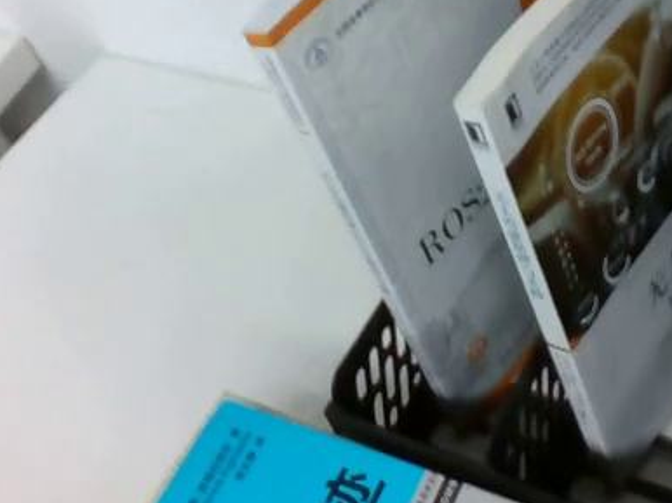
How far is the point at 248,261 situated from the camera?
2.289ft

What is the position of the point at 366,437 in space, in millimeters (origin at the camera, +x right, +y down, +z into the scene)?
(14, 84, 477)

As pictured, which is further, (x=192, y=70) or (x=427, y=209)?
(x=192, y=70)

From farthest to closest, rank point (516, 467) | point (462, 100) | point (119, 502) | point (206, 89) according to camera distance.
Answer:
1. point (206, 89)
2. point (119, 502)
3. point (516, 467)
4. point (462, 100)

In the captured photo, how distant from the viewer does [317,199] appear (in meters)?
0.715

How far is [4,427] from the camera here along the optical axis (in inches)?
26.38

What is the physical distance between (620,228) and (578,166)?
0.050 meters

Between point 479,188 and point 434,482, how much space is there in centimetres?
15.0

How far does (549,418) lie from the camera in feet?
1.660

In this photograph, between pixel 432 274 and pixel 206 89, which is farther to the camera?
pixel 206 89

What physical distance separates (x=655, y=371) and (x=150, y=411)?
0.301 m

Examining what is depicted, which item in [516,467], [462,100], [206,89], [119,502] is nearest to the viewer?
[462,100]

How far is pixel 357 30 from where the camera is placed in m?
0.425

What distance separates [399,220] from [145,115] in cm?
39.7

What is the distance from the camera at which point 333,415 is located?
0.489 meters

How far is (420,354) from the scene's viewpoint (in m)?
0.521

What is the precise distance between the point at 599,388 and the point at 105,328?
34.7cm

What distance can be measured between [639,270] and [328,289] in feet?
0.770

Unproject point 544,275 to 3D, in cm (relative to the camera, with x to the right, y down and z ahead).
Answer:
(8.3, 1.0, 42.0)

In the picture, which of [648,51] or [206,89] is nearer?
[648,51]

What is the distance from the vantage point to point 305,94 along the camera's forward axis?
0.413 metres

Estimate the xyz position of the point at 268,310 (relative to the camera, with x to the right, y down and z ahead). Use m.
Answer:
(-0.042, 0.037, 0.667)

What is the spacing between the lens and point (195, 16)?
80.0 centimetres
